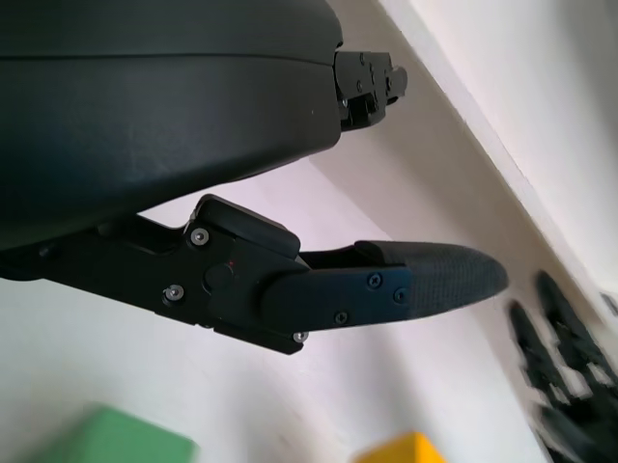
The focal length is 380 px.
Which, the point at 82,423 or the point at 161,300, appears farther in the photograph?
the point at 82,423

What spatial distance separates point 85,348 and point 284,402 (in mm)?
134

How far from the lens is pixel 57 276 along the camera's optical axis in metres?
0.070

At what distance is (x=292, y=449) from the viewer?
240 millimetres

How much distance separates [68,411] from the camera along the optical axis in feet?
0.550

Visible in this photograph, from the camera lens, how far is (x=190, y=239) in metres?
0.078

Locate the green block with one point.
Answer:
(107,442)

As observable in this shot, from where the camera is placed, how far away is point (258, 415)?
0.778 feet

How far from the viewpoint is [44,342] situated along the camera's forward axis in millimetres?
176

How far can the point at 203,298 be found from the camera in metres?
0.080

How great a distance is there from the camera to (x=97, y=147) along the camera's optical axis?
0.048 meters

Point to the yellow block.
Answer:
(405,450)

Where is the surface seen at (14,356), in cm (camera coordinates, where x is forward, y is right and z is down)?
(16.6, -13.0, 5.7)

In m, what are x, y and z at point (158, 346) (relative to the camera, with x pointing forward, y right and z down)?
(0.215, -0.085, 0.068)

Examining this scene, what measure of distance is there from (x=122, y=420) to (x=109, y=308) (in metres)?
0.060

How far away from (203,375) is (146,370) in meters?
0.036

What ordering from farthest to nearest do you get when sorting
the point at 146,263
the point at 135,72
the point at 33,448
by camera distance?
the point at 33,448
the point at 146,263
the point at 135,72

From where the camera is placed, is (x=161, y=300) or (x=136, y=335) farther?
(x=136, y=335)
